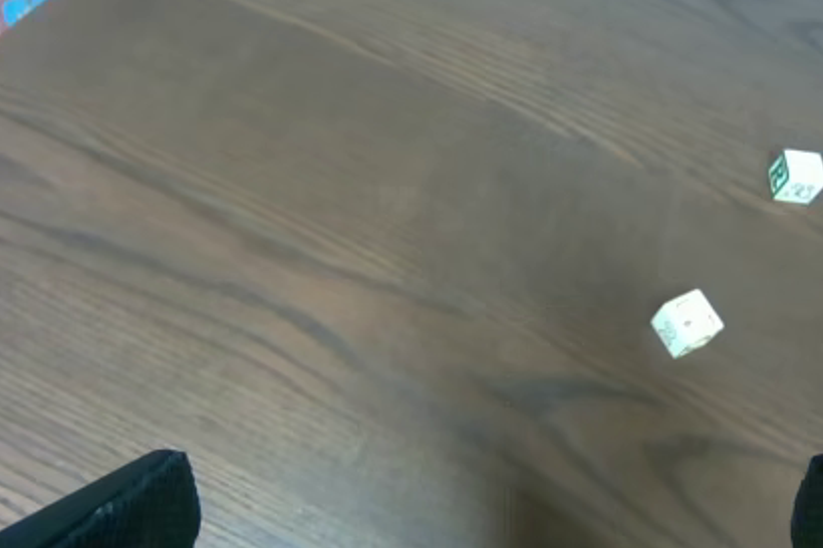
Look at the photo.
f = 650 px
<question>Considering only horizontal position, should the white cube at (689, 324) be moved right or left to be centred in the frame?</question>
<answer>left</answer>
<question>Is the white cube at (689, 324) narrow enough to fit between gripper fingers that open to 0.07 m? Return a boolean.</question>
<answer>true</answer>
